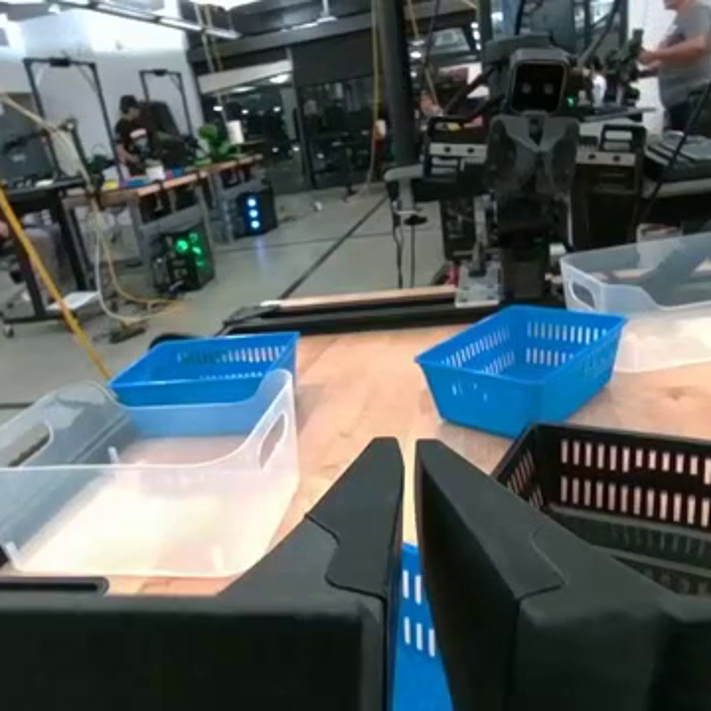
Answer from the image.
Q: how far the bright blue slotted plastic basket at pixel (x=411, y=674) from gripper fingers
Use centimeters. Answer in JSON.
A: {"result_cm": 20.3}
